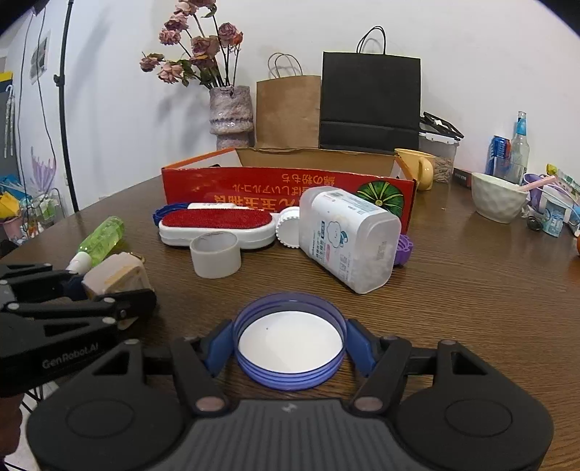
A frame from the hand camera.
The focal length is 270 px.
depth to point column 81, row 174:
45 in
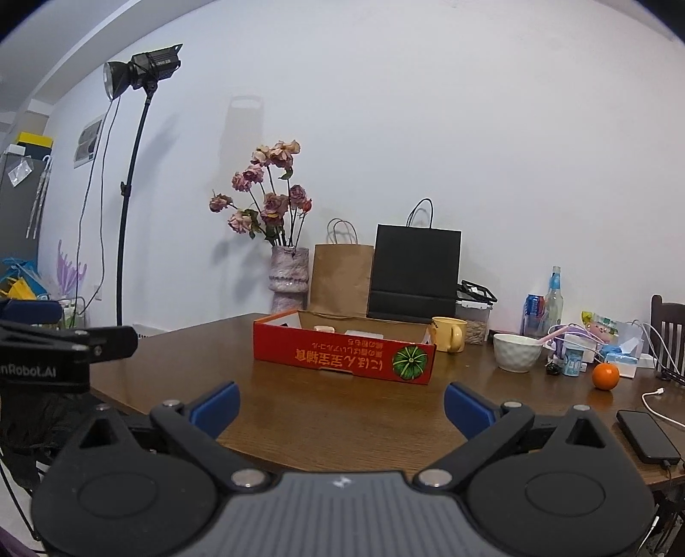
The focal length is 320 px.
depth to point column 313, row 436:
13 in
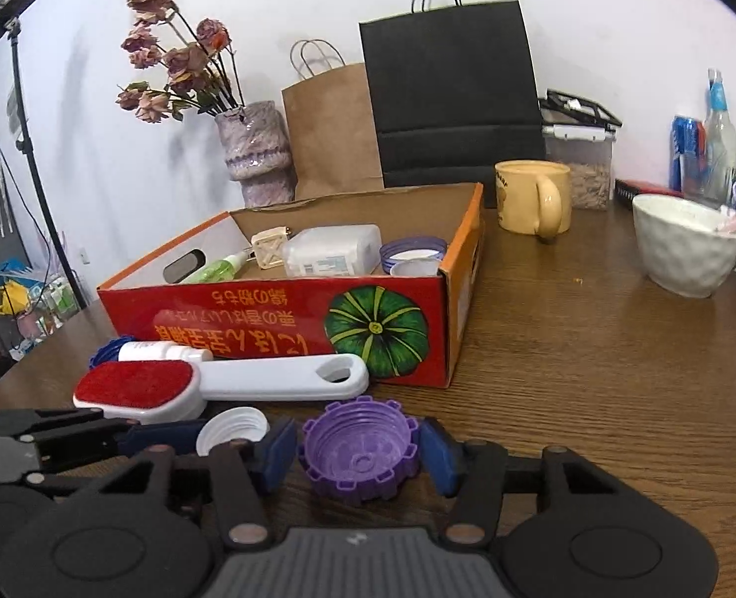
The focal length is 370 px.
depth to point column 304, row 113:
25 in
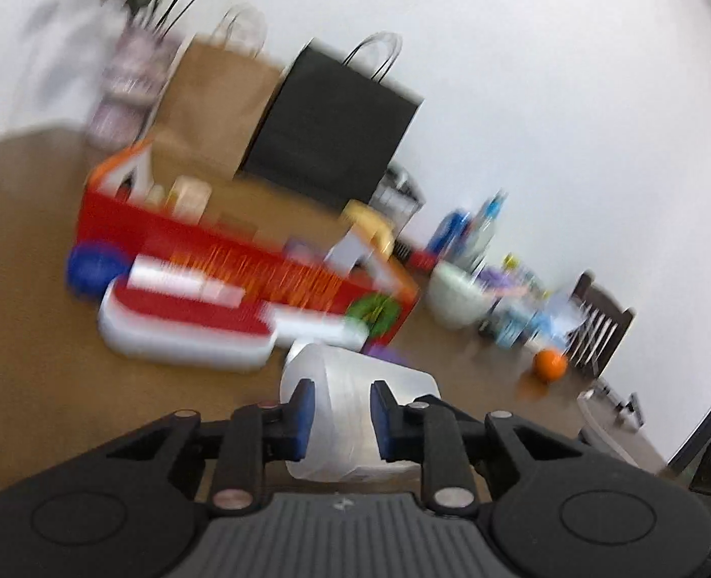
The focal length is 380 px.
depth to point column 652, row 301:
51 in
